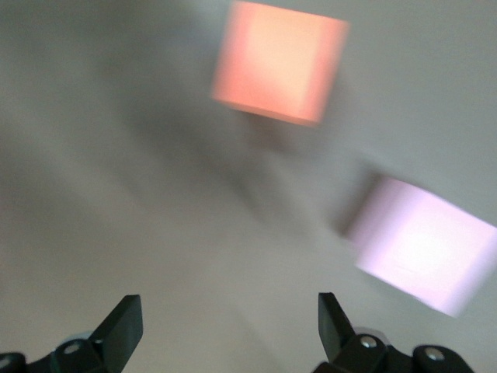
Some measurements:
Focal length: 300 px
| fingers to the pink block @ x=418, y=242 forward along the approach axis | 3.0 centimeters |
| tool-frame planar fingertip move to the orange block @ x=278, y=62 | Right by 2.8 centimeters and up by 13.4 centimeters |
| claw alignment to the pink block @ x=418, y=242 | Right by 11.9 centimeters and up by 2.1 centimeters |
| approach-axis distance from the fingertips to the orange block @ x=278, y=62 | 3.7 centimeters |
